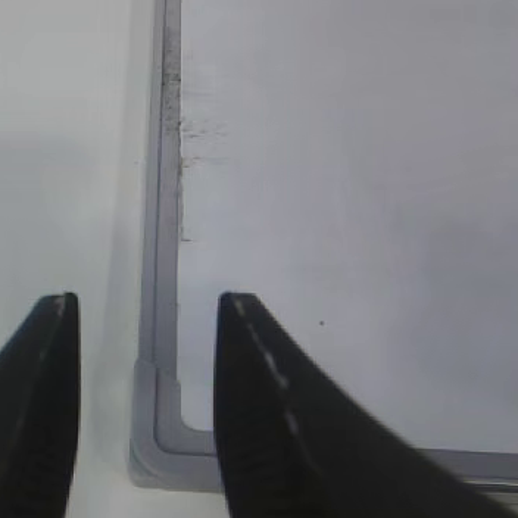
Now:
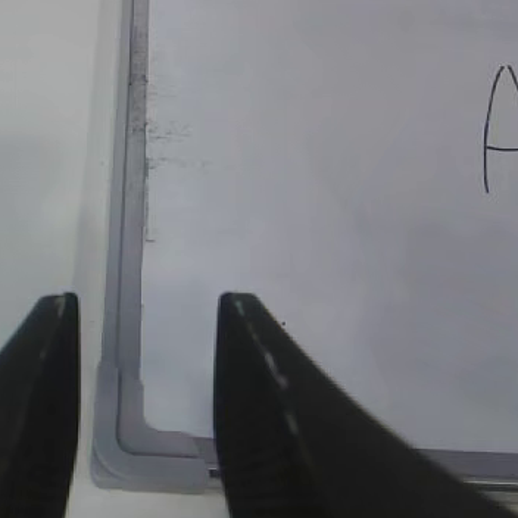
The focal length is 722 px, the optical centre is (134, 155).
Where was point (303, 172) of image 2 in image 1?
[340, 171]
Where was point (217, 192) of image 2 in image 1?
[252, 190]
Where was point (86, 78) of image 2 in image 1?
[119, 78]
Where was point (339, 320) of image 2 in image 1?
[378, 319]
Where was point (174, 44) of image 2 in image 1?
[207, 43]
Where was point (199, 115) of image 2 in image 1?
[233, 114]
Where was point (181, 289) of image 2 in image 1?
[217, 288]
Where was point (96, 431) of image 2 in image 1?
[134, 430]
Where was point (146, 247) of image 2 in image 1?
[181, 247]
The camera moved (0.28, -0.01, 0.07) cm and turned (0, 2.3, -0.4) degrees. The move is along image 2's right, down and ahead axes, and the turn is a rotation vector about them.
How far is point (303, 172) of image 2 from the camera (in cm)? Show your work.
In image 1: (340, 171)
Lens distortion: small
Corrected for the turn = (340, 171) rotated by (0, -2.3, 0.4) degrees = (309, 172)
Parallax in x = 309 − 303 = 6 px, too small to triangulate
Depth by eye ≈ 40.5 cm
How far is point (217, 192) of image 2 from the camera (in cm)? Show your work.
In image 1: (252, 190)
Lens distortion: small
Corrected for the turn = (252, 190) rotated by (0, -2.3, 0.4) degrees = (222, 191)
Parallax in x = 222 − 217 = 5 px, too small to triangulate
Depth by eye ≈ 39.4 cm
